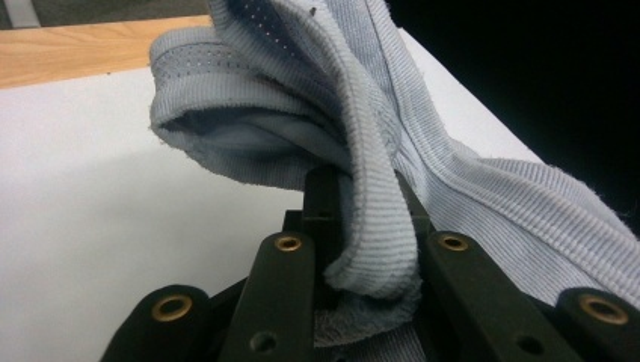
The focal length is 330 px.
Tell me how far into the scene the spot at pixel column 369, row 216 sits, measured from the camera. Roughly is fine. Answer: Looks like 0.07 metres.
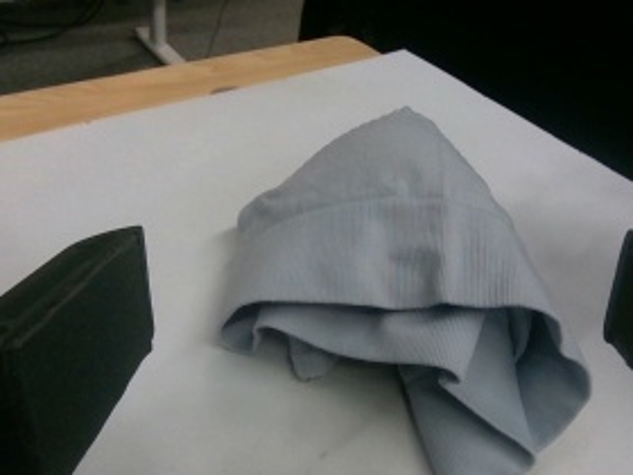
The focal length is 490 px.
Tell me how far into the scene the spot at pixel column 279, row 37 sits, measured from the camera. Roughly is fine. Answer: Looks like 2.13 metres.
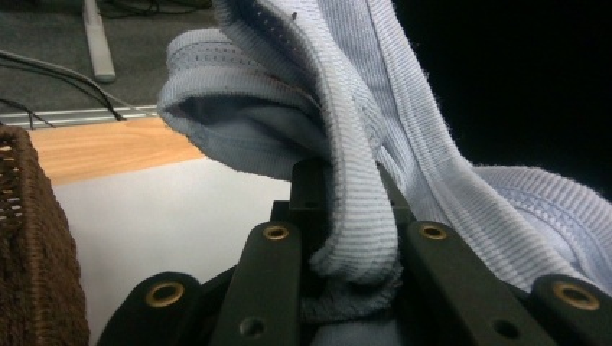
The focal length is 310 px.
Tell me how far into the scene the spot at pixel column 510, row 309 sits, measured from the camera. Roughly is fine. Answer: Looks like 0.05 metres.
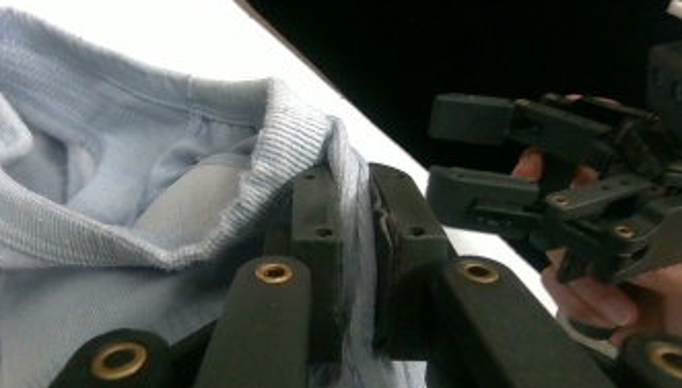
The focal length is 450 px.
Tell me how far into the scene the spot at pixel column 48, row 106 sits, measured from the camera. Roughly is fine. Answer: Looks like 0.15 metres.
